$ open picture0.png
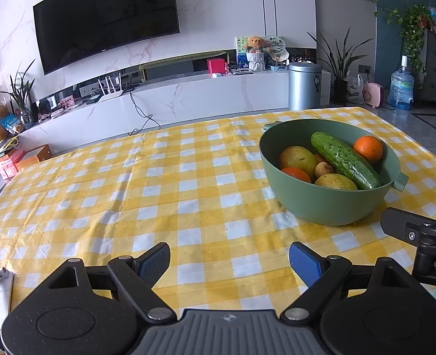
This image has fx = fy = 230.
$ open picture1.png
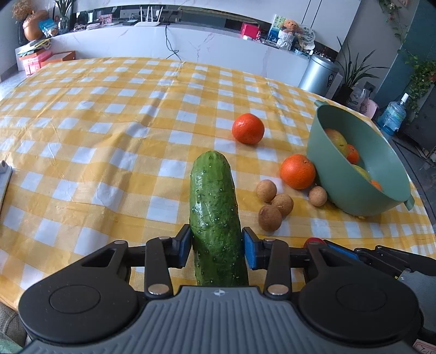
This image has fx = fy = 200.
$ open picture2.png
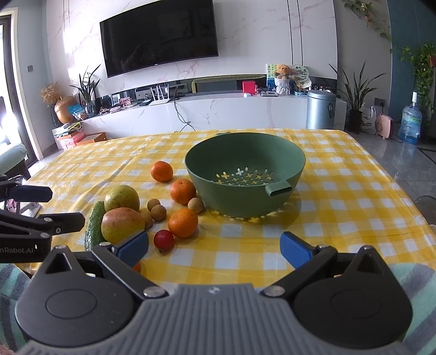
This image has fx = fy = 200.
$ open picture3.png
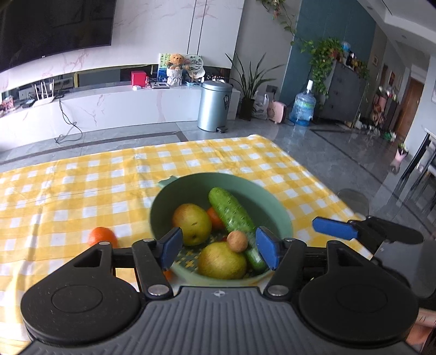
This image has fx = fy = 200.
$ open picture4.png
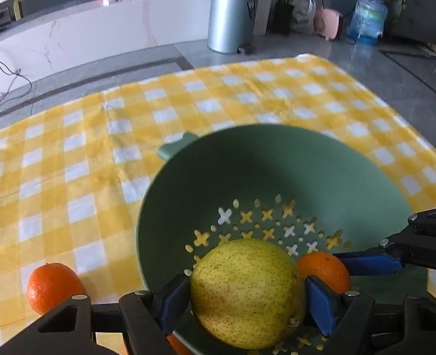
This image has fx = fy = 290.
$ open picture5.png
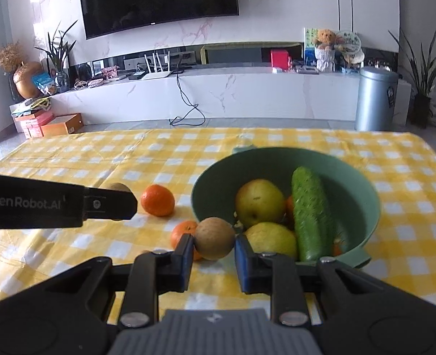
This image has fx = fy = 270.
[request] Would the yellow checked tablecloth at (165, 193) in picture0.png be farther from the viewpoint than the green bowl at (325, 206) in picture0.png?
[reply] yes
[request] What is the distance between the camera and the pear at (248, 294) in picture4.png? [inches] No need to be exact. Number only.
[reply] 5
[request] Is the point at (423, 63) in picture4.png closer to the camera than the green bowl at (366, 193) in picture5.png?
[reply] no
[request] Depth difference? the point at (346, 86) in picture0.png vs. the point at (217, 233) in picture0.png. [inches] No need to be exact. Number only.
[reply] 58
